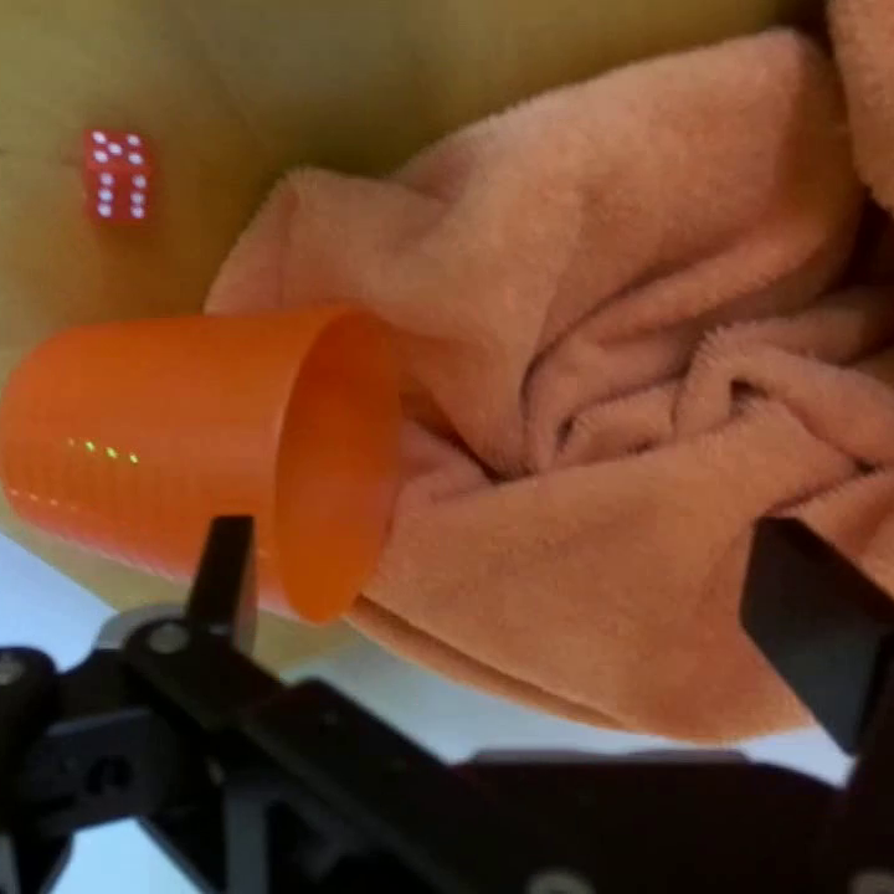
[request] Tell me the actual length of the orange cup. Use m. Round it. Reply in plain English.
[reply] The object referred to as the orange cup is roughly 0.10 metres long.
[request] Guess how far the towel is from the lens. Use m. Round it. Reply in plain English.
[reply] From the lens, the towel is about 0.23 metres away.
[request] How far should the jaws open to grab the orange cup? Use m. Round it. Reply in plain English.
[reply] A gripper closing on the orange cup needs an opening of about 0.06 metres.
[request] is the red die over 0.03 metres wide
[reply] no
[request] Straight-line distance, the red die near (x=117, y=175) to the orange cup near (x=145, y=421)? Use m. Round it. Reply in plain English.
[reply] Measured point to point, the red die and the orange cup are 0.05 metres apart.
